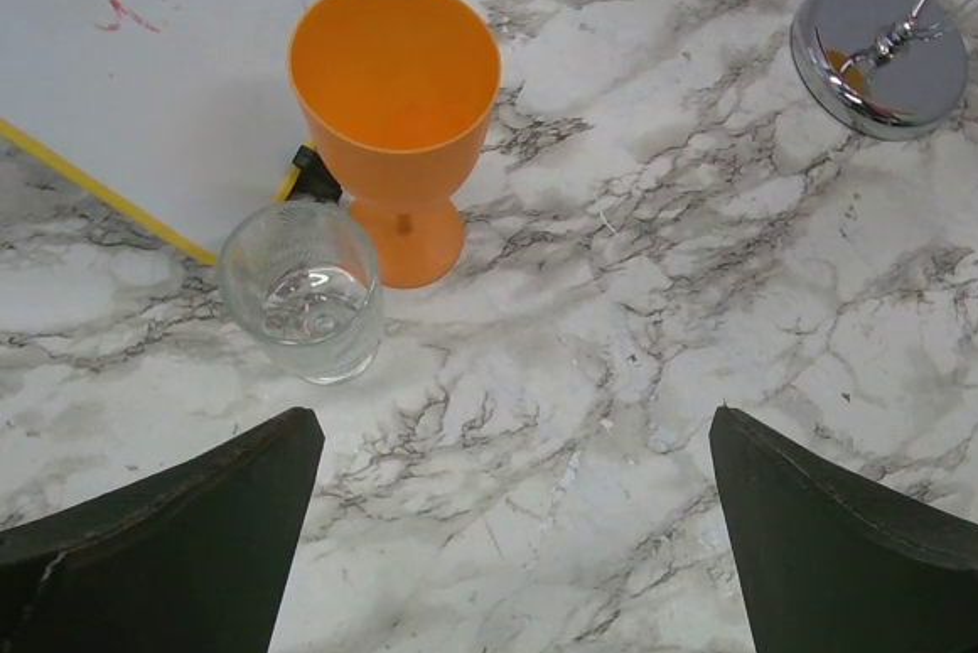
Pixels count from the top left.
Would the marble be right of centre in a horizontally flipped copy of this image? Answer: no
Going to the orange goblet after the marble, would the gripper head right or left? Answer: left
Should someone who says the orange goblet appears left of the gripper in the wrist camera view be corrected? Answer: no
